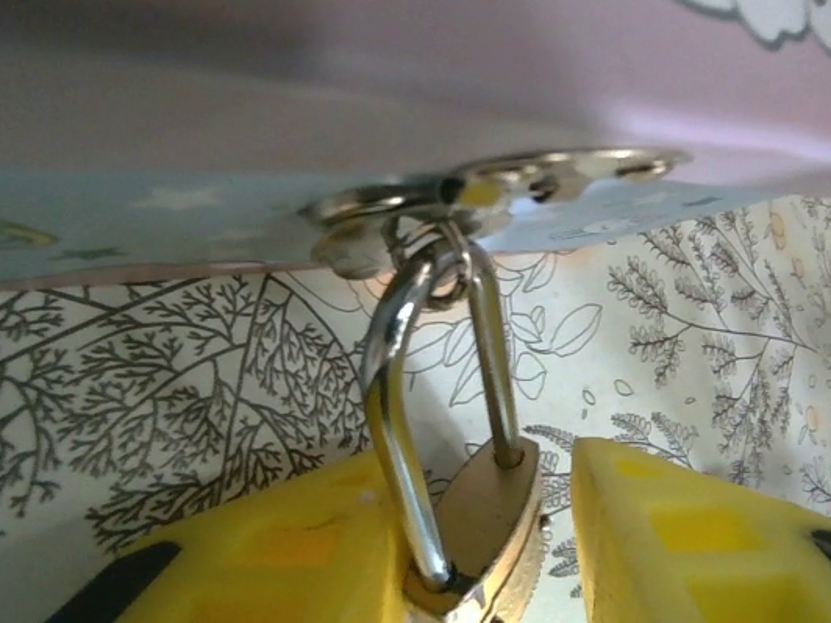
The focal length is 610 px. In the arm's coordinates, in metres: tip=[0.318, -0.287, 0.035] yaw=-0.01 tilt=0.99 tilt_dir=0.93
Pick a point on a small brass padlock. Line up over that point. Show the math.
Small brass padlock: pixel (474, 545)
Where the gripper would land: (493, 471)
Gap right in the image ≈ -0.009 m
Gap up in the image ≈ -0.009 m
Image right, in the arm's axes = (cos(yaw), sin(yaw)) = (cos(-0.01), sin(-0.01)) = (1.000, -0.010)
Image up, in the arm's axes = (-sin(yaw), cos(yaw)) = (0.010, 1.000)
Move = gap right × image right + gap up × image up = -0.009 × (1.000, -0.010) + (-0.009) × (0.010, 1.000) = (-0.009, -0.009) m
Goal = tip + move = (0.318, -0.287) + (-0.009, -0.009) = (0.309, -0.296) m
Length of the move = √((-0.009)² + (-0.009)²) = 0.013 m
Lined up before moving (within 0.02 m)? 0.013 < 0.02, so yes
